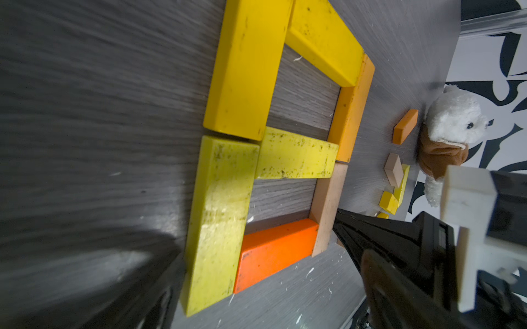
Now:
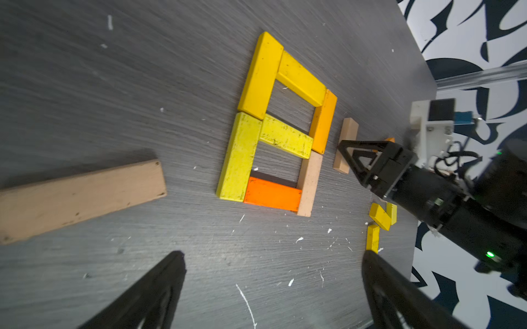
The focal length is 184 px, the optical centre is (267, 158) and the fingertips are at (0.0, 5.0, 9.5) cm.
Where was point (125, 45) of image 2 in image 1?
out of view
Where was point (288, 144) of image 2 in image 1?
[304, 170]
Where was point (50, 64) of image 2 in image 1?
out of view
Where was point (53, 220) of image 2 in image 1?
out of view
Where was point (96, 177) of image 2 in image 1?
out of view
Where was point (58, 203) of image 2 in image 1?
out of view
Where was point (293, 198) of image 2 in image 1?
[306, 241]
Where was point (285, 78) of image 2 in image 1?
[302, 39]
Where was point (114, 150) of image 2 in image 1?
out of view
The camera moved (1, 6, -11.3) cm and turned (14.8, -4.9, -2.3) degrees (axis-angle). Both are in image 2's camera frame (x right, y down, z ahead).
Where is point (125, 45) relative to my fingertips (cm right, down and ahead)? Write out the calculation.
In image 1: out of view, so can't triangulate
Depth ≈ 14.9 cm
Right of the camera ≈ -11.6 cm
Down from the camera ≈ -8.6 cm
Offset = (right, down, depth) - fingertips = (-11.6, -8.6, 14.9) - (0.0, 5.0, 9.5) = (-11.6, -13.6, 5.4) cm
Between the fingers? no
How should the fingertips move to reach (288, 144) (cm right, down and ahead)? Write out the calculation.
In image 1: (304, 170)
Lens distortion: small
Corrected for the turn = (304, 170) rotated by (-14.8, 4.9, 2.3) degrees = (322, 222)
Disparity in y = 222 - 144 = 78 px
Pixels from centre = 222 - 158 = 64 px
Depth = (focal length · move down - pixels from centre · move ahead) / disparity = (184 · 6 - 64 · (-11.3)) / 78 = (1104 - (-723.2)) / 78 = 1827.2 / 78 = 23.4 cm
Right of the camera ≈ 2.6 cm
Down from the camera ≈ -1.6 cm
Offset = (right, down, depth) - fingertips = (2.6, -1.6, 23.4) - (0.0, 5.0, 9.5) = (2.6, -6.6, 13.9) cm
Between the fingers? no
